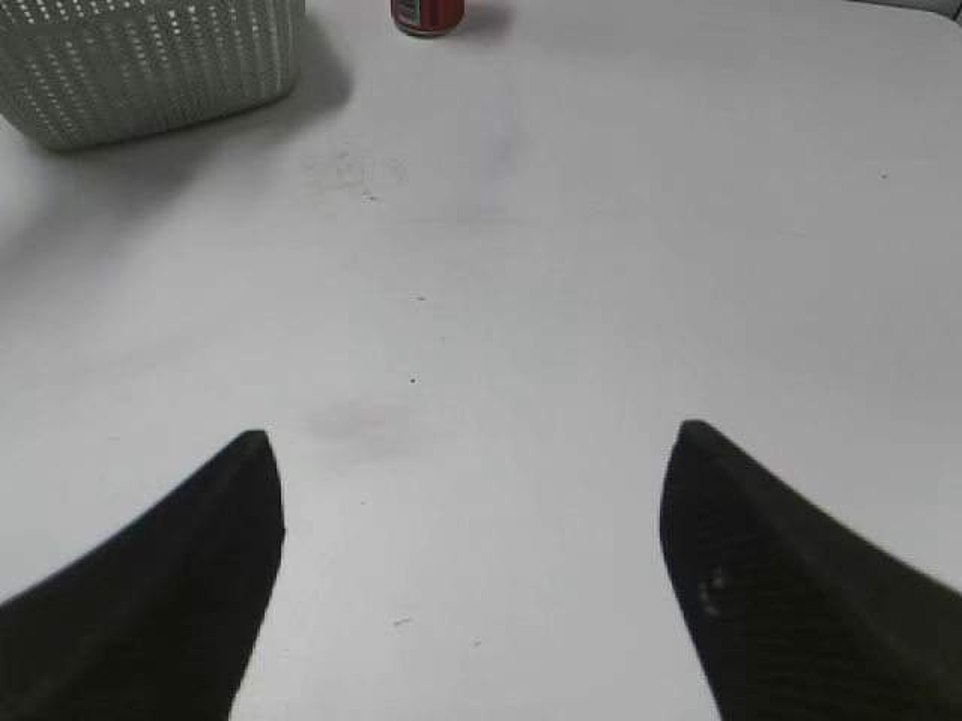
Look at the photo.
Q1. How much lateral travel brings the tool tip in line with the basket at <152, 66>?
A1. 0.18 meters to the left

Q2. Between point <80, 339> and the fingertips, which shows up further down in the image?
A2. the fingertips

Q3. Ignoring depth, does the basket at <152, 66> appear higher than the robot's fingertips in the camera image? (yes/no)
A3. yes

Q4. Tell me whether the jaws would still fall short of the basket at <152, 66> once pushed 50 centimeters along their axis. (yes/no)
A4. no

